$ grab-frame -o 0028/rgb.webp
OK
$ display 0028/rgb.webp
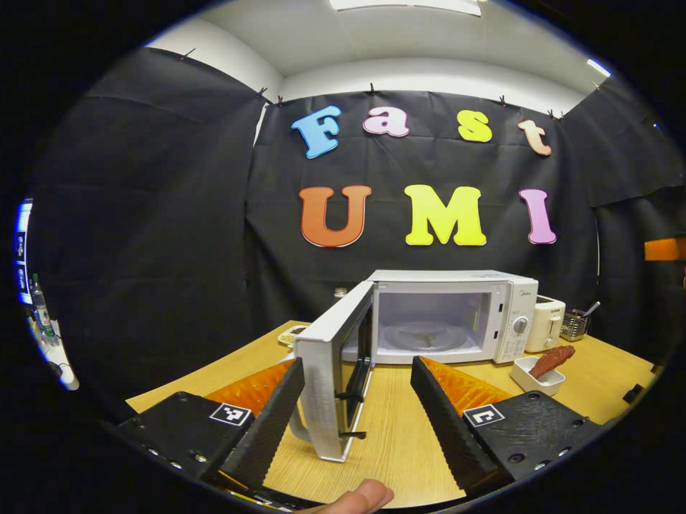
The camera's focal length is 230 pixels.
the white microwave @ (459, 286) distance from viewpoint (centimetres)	41
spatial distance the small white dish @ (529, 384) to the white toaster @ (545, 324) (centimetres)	22
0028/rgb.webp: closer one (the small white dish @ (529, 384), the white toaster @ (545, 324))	small white dish
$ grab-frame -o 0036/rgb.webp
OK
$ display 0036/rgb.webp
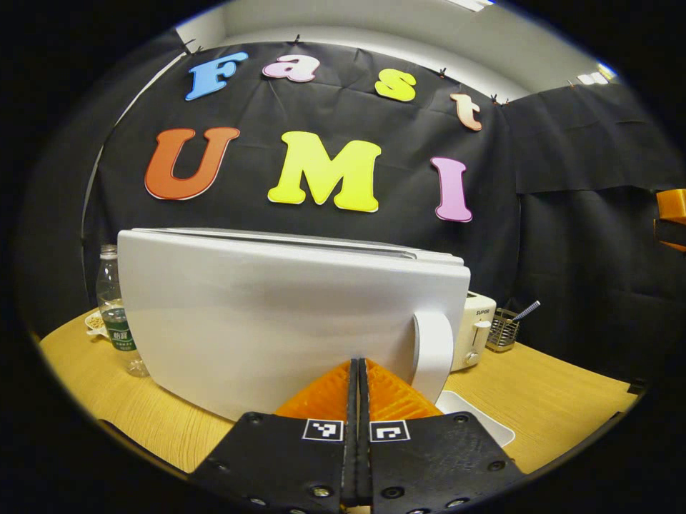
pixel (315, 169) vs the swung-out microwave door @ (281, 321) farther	pixel (315, 169)
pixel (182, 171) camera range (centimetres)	52
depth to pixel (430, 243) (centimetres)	71
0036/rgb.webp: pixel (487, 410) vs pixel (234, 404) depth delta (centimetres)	9
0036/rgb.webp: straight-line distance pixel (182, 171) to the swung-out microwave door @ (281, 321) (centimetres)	69
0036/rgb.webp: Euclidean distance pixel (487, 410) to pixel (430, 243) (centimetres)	60
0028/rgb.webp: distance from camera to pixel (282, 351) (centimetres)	55
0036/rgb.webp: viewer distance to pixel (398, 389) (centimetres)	9
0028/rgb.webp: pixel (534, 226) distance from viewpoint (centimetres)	71
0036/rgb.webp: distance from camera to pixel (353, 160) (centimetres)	67
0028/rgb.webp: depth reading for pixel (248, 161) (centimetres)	90
